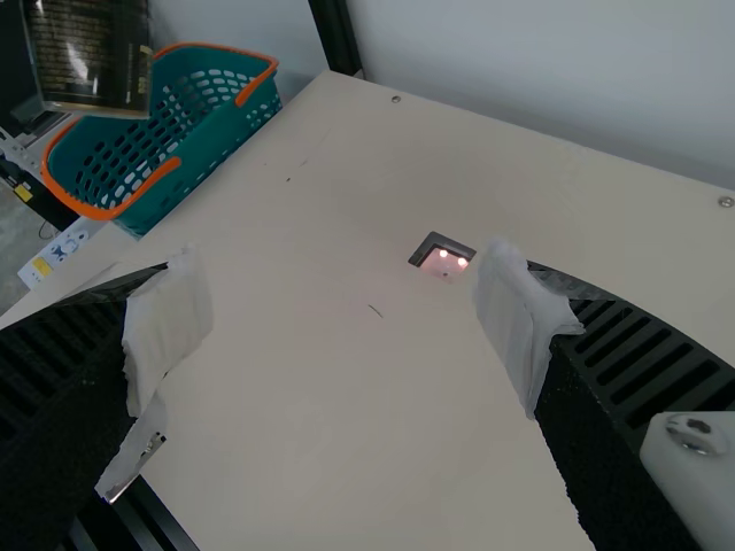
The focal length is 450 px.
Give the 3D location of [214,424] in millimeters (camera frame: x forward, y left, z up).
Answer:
(478, 164, -159)

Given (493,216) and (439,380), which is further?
(493,216)

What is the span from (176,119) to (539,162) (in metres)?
0.673

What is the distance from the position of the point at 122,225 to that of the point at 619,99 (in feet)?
2.258

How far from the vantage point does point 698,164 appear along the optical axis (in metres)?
0.524

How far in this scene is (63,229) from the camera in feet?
3.590

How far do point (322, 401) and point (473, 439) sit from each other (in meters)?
0.155

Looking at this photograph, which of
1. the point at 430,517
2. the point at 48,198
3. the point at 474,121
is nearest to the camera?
the point at 430,517

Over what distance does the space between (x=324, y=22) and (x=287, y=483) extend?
64.2cm

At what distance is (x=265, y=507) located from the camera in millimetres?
424

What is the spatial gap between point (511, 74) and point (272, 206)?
0.365 metres

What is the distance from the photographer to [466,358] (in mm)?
453

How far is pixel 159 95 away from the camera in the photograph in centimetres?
82.4

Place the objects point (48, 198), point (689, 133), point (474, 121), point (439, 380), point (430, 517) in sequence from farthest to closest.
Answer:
1. point (48, 198)
2. point (474, 121)
3. point (689, 133)
4. point (439, 380)
5. point (430, 517)

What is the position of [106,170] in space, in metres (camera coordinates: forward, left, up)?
(0.794, 0.465, 0.186)

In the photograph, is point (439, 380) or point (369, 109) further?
point (369, 109)

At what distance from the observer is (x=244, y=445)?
0.458 metres

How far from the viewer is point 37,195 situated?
101.2 centimetres

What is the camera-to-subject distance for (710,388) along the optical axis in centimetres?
7.0

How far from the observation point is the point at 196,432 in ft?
1.566

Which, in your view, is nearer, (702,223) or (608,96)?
(702,223)

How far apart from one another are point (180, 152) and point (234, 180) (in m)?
0.083

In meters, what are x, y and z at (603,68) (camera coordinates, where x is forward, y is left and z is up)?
(0.512, -0.270, 0.237)
